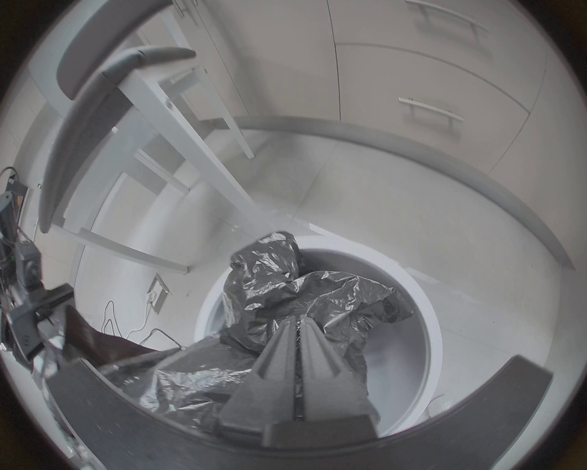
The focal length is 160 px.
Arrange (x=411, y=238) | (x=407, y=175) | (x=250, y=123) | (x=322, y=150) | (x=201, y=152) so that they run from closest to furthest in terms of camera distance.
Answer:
(x=201, y=152), (x=411, y=238), (x=407, y=175), (x=322, y=150), (x=250, y=123)

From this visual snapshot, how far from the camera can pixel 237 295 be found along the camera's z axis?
0.11 m

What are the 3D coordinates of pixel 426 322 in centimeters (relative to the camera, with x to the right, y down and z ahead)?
(10.5, 6.9, 9.2)

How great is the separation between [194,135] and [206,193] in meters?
0.49

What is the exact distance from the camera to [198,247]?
1.593 ft

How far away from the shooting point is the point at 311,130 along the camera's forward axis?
1.835 feet

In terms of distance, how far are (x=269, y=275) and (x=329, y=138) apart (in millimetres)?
597

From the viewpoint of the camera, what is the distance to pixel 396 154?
44.3 centimetres

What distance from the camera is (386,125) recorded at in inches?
13.04

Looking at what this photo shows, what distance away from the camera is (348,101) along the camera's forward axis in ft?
1.08

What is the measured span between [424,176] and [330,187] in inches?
12.31

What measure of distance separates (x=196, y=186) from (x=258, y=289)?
2.326 feet

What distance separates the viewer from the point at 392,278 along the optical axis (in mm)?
114

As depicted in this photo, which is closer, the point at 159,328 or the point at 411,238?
the point at 411,238

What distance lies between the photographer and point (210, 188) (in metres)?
0.59

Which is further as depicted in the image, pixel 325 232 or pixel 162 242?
pixel 162 242

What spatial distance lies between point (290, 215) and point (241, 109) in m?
0.51

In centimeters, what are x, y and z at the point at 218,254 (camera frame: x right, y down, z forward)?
(-23.0, 6.0, 45.3)

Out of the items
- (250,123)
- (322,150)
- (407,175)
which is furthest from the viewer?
(250,123)

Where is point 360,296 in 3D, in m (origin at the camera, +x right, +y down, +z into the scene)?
(0.048, 0.044, 0.105)

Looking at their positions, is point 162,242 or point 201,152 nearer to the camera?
point 201,152

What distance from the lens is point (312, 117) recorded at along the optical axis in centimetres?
43.4

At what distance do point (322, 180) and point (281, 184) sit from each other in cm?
13.3
